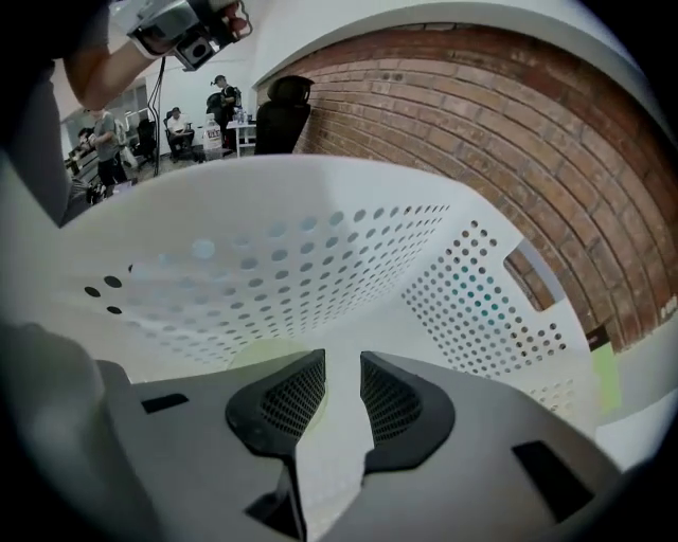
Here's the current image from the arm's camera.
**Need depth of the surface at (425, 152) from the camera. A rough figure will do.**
418mm.

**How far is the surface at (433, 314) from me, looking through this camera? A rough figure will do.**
238mm.

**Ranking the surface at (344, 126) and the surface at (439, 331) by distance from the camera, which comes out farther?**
The surface at (344, 126).

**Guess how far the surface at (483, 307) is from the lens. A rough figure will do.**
167mm.

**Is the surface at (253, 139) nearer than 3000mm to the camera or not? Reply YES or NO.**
YES.

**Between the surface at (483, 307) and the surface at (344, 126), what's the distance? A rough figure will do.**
963mm.

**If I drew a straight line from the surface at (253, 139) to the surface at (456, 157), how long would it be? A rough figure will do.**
2187mm.

